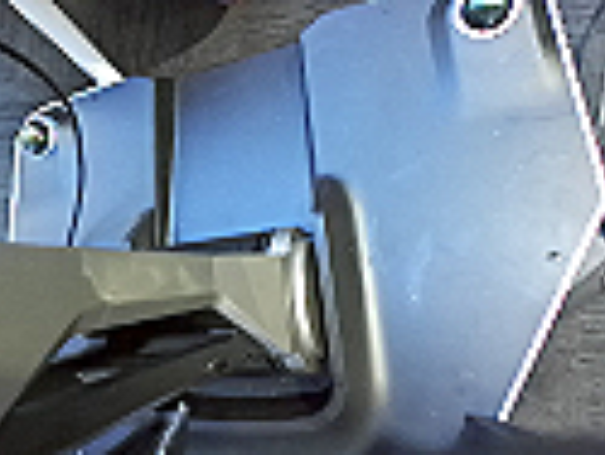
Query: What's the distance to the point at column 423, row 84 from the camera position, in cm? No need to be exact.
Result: roughly 42 centimeters
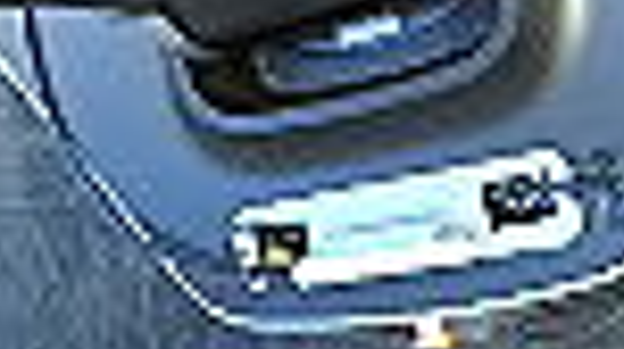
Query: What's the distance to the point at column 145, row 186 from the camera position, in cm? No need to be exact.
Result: roughly 51 centimeters
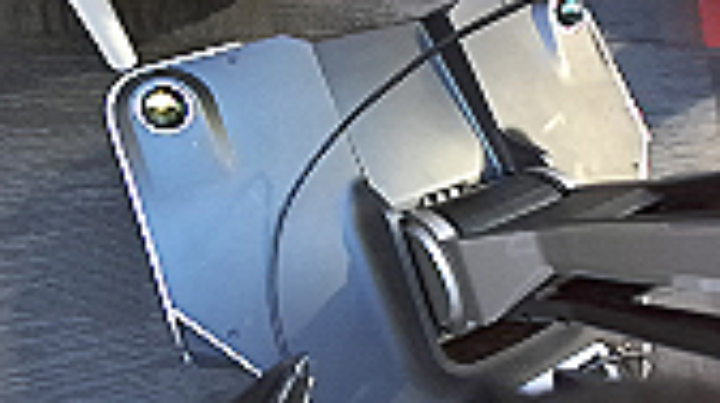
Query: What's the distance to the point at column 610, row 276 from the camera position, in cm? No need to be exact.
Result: roughly 22 centimeters
